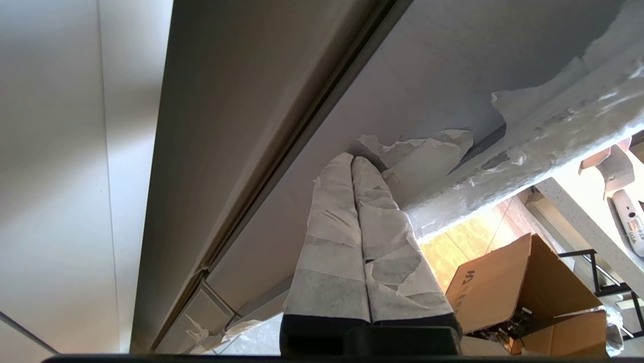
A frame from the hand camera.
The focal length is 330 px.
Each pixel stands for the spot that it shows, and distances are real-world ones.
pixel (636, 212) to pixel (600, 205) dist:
9.3 centimetres
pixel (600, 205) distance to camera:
62.1 centimetres
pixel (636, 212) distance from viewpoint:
64.3 centimetres
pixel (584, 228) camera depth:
58.2 centimetres
